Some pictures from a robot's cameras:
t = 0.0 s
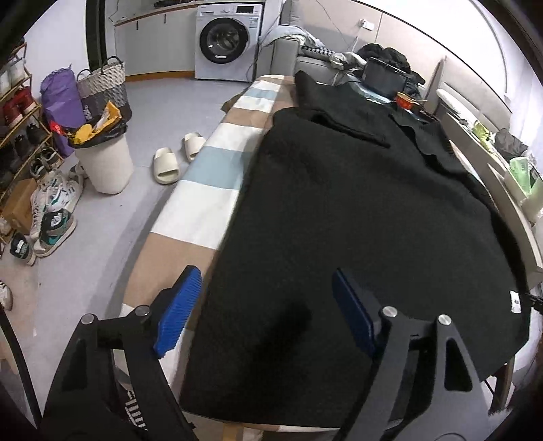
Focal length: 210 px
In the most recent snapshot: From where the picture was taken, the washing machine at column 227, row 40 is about 158.5 centimetres away.
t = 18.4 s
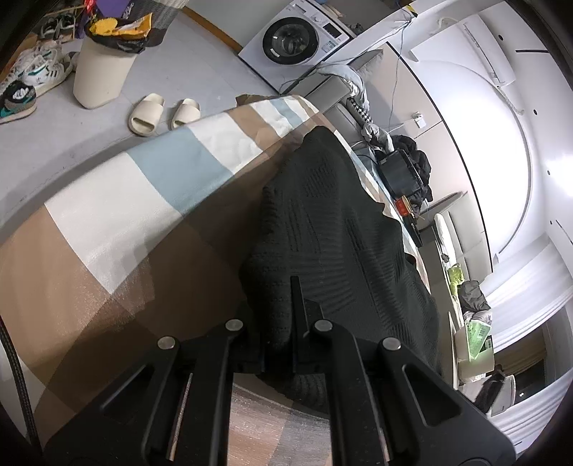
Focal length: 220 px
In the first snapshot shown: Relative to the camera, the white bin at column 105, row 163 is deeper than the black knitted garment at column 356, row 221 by 51.6 centimetres.
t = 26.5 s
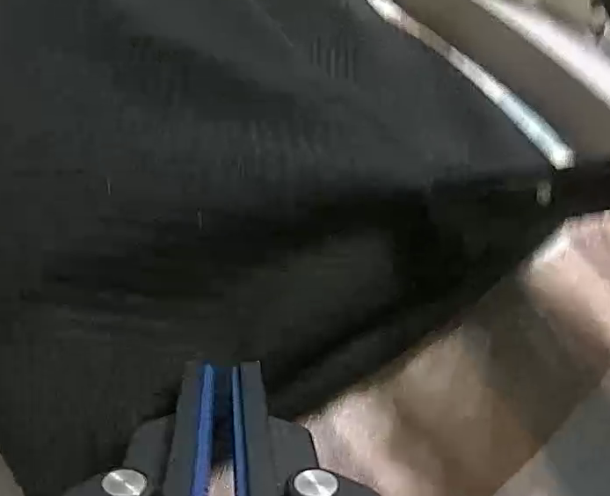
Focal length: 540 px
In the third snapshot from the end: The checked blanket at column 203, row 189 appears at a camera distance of 22.4 centimetres.
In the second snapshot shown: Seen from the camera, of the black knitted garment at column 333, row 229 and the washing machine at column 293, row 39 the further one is the washing machine.
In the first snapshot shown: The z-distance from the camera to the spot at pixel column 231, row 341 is 12.5 centimetres.
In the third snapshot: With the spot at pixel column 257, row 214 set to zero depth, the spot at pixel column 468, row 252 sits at 3.1 centimetres.
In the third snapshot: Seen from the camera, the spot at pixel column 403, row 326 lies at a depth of 21.2 centimetres.
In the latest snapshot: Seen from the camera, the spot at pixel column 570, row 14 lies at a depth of 56.9 centimetres.
